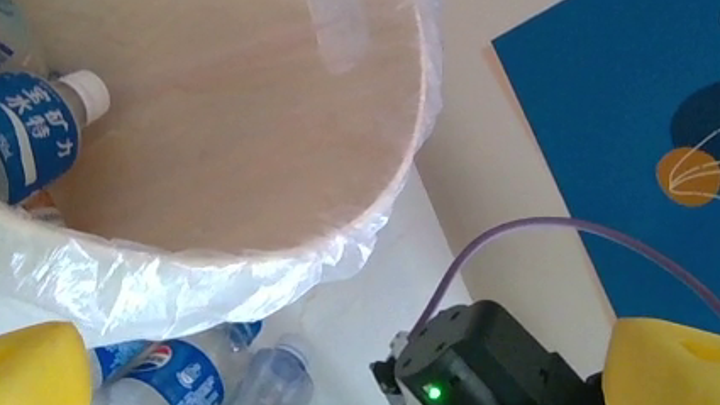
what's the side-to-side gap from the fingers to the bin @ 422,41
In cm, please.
3.4 cm right
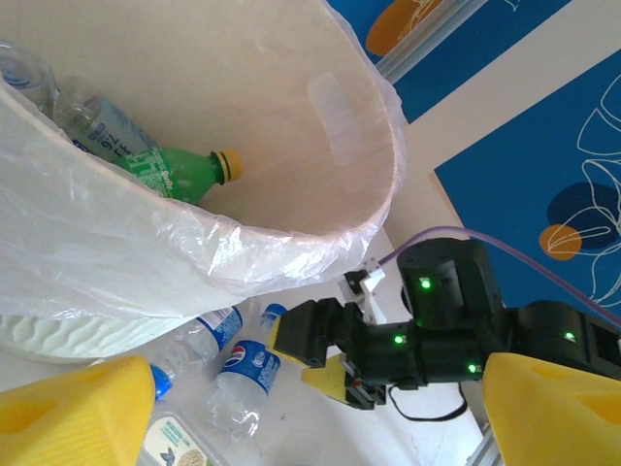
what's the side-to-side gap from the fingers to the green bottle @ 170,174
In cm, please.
12.0 cm left
